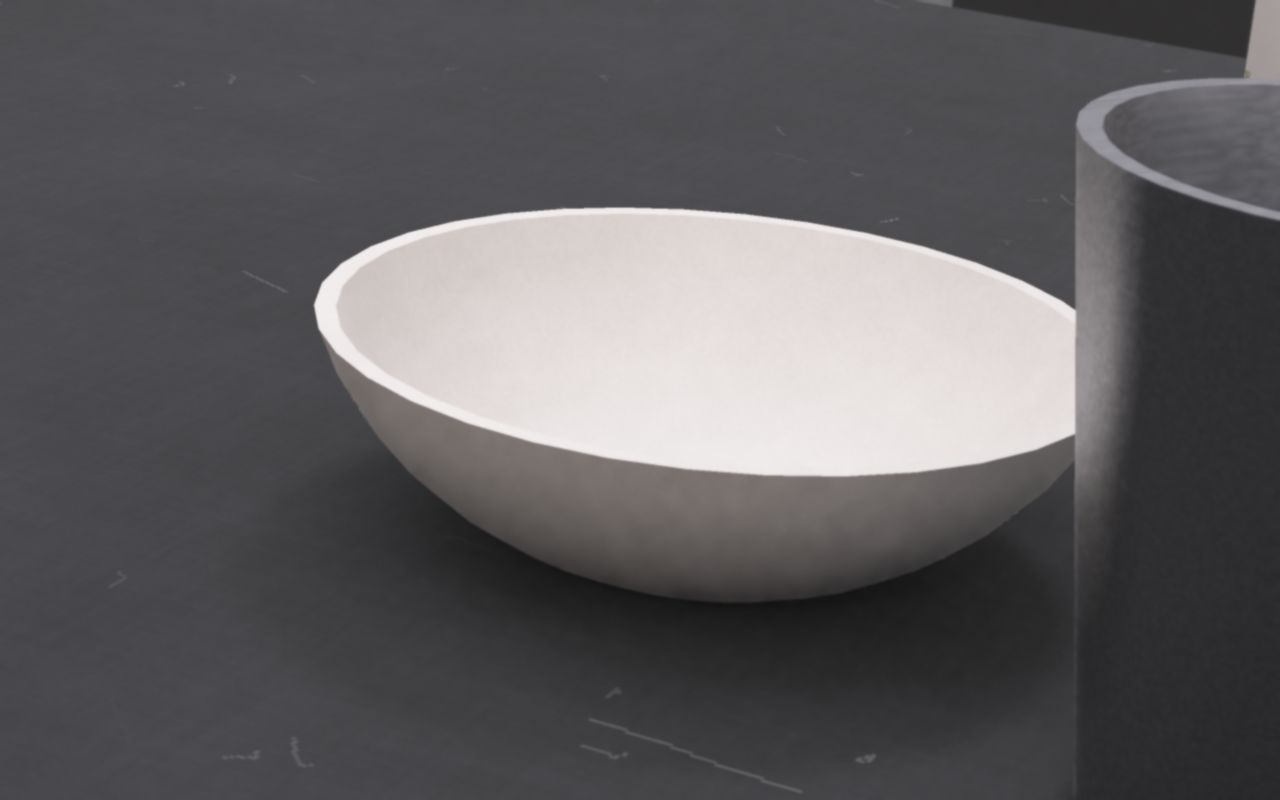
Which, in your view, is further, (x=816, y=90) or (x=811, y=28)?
(x=811, y=28)

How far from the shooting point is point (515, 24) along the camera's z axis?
2.420ft

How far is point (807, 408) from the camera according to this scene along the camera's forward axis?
469mm

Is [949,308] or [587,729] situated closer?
[587,729]

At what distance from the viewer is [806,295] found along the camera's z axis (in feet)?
1.57

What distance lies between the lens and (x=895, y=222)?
0.60 meters

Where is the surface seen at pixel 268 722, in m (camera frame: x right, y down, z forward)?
(-0.046, 0.040, 0.370)

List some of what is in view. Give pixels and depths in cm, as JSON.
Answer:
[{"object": "bowl", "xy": [707, 386], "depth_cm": 47.3}]

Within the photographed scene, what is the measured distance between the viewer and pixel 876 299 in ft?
1.55

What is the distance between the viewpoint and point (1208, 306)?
0.32 metres

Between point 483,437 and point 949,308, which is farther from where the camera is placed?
point 949,308

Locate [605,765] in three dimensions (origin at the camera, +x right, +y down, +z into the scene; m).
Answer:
(-0.004, 0.045, 0.367)

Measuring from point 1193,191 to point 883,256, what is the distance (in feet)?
0.52

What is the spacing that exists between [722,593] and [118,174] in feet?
0.75

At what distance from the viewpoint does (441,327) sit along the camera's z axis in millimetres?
457

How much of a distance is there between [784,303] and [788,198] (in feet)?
0.44

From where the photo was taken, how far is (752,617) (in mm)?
412

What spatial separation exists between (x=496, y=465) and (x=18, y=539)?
75 mm
